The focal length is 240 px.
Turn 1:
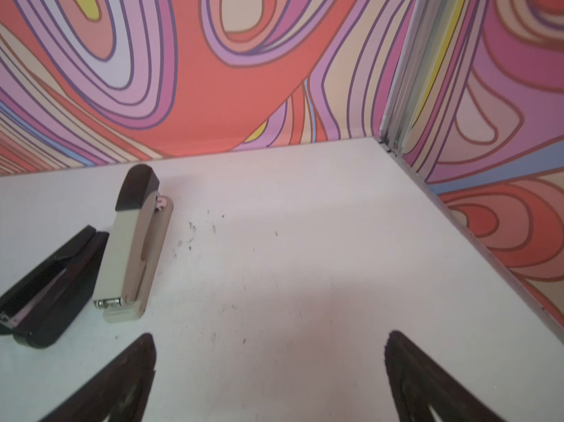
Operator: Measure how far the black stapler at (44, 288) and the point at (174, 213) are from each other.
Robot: Somewhere around 14.0 centimetres.
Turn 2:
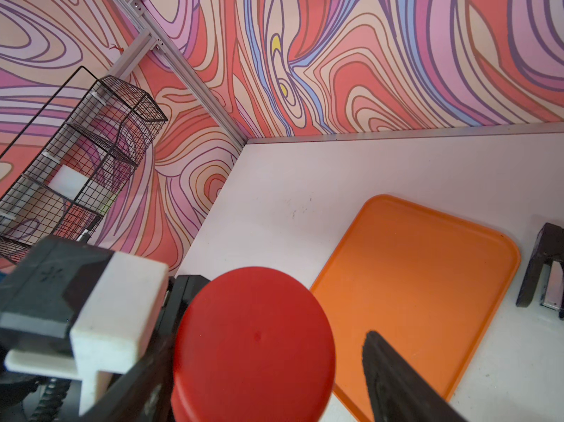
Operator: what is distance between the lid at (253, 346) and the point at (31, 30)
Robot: It comes to 72.0 centimetres.
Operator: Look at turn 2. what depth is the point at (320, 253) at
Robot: Looks like 48.5 centimetres.
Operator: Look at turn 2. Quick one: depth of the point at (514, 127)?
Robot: 43.1 centimetres, roughly.
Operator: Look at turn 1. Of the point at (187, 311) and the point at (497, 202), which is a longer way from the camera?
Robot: It's the point at (497, 202).
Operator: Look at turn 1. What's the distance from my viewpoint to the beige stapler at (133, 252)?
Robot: Estimated at 21.5 centimetres.
